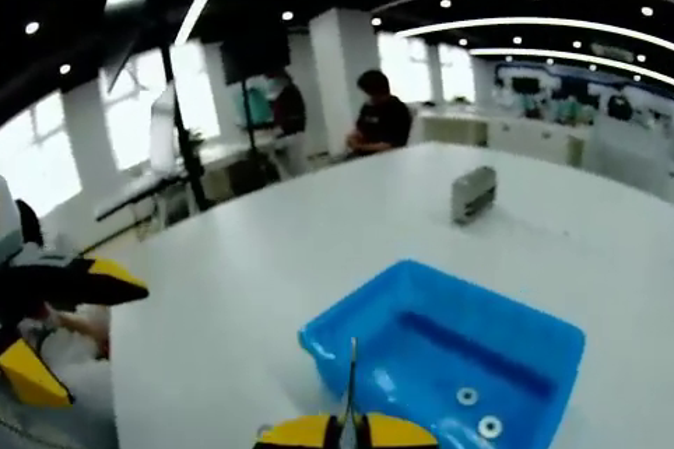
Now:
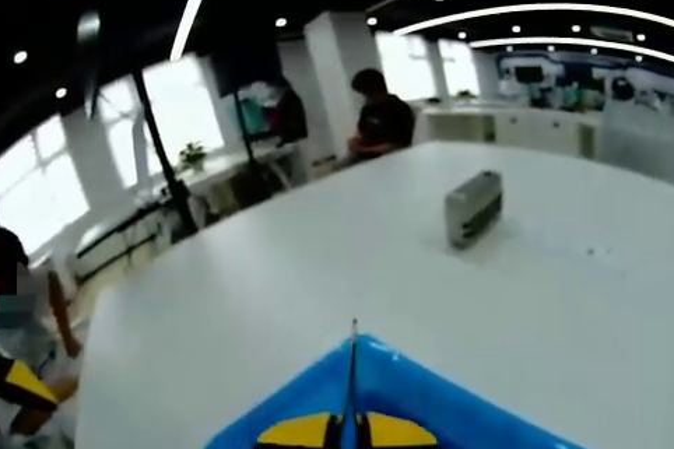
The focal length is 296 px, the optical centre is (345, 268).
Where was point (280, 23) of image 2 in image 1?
[286, 16]
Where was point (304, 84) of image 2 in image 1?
[305, 79]
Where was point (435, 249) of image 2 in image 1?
[440, 224]
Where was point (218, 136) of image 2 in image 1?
[216, 125]
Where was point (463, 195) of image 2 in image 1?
[467, 181]
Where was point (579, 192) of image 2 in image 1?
[562, 192]
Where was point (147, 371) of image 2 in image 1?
[190, 312]
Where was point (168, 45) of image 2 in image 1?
[176, 29]
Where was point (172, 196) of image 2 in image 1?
[188, 172]
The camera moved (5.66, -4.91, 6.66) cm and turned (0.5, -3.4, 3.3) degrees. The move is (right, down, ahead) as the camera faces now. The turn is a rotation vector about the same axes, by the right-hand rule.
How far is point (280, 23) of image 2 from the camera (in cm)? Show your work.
Match in image 1: (286, 16)
Lens distortion: too large to triangulate
Depth: about 305.3 cm
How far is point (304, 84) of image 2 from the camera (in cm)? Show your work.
Match in image 1: (305, 79)
Lens distortion: too large to triangulate
Depth: about 380.1 cm
